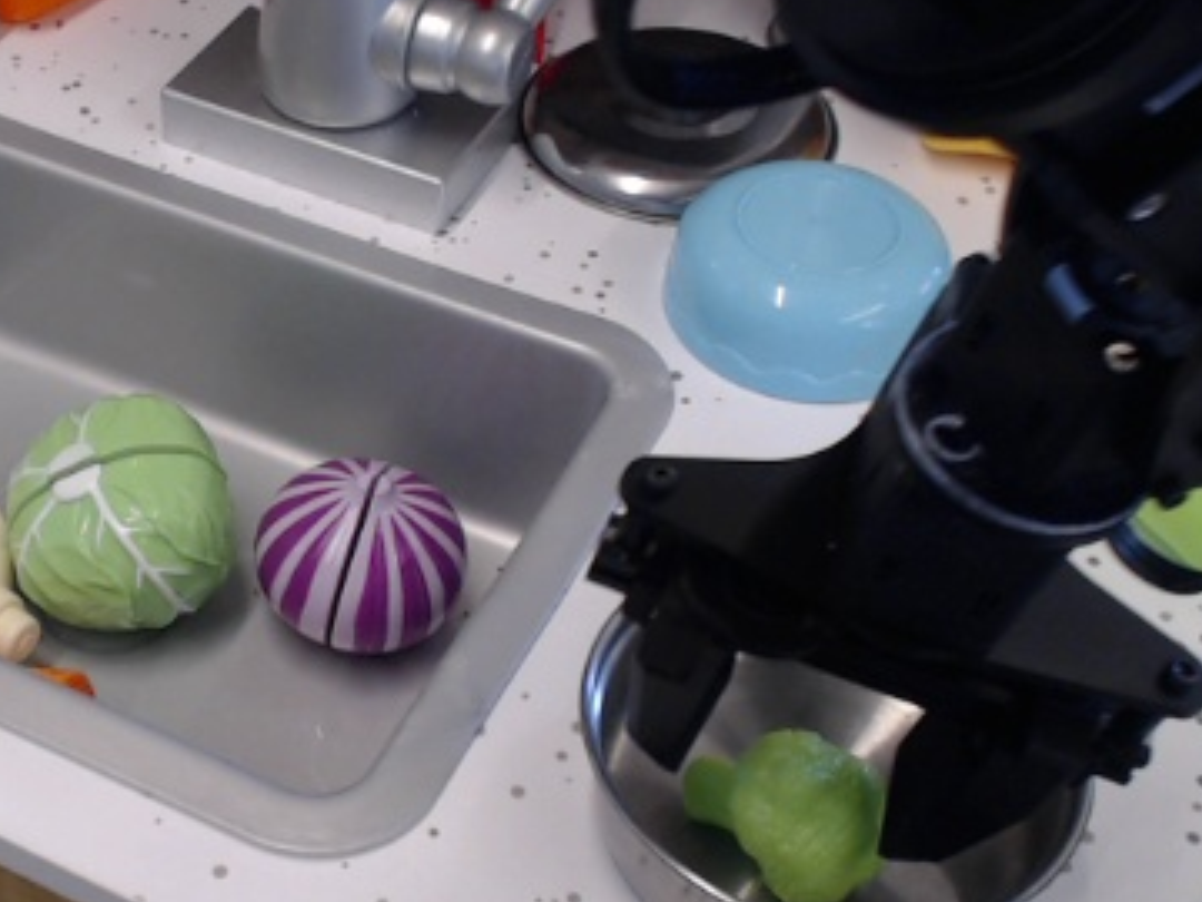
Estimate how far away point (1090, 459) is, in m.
0.288
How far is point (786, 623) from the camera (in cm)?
35.5
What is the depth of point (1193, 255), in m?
0.236
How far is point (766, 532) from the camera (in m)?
0.343
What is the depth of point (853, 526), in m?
0.336
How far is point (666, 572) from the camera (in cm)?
35.7
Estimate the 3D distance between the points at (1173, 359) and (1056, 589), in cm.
8.4
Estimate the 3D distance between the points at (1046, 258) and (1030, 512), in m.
0.039
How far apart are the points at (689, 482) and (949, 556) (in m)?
0.047
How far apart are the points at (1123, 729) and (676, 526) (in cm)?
8.7
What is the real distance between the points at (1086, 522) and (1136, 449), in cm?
1.5
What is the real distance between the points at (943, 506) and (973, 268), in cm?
4.7
